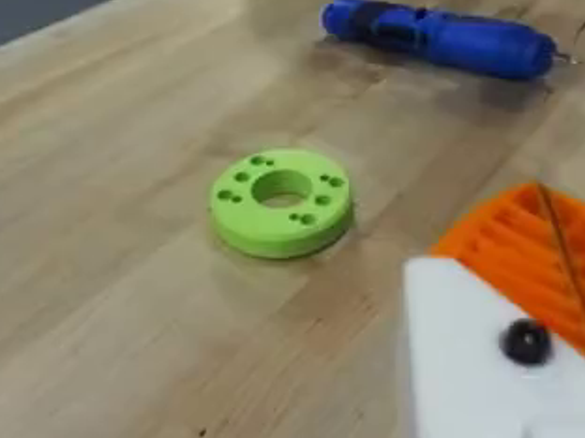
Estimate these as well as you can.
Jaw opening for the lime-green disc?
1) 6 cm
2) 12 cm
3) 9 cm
3) 9 cm
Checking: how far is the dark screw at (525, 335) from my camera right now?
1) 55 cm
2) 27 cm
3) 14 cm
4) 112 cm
3) 14 cm
